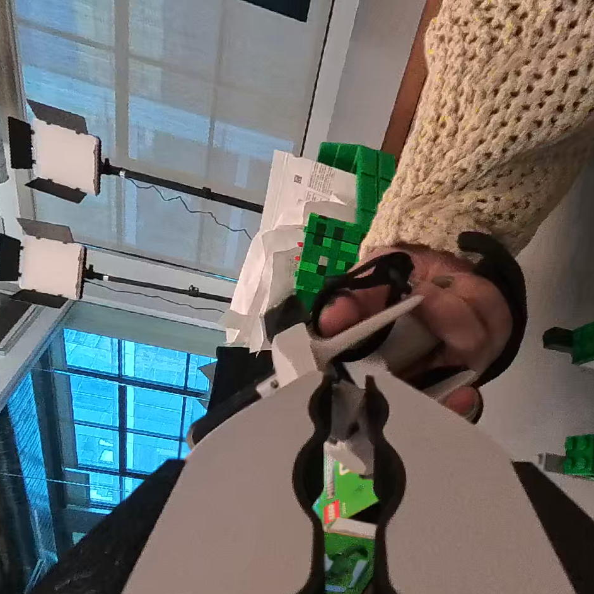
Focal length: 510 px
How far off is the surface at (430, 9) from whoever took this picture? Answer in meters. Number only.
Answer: 0.758
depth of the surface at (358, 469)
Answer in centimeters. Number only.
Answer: 15.8
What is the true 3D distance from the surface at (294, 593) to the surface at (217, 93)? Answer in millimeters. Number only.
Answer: 4479
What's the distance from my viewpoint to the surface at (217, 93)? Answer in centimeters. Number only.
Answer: 426.7
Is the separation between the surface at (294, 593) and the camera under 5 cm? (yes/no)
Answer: No.
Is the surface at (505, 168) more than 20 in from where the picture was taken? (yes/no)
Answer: No.
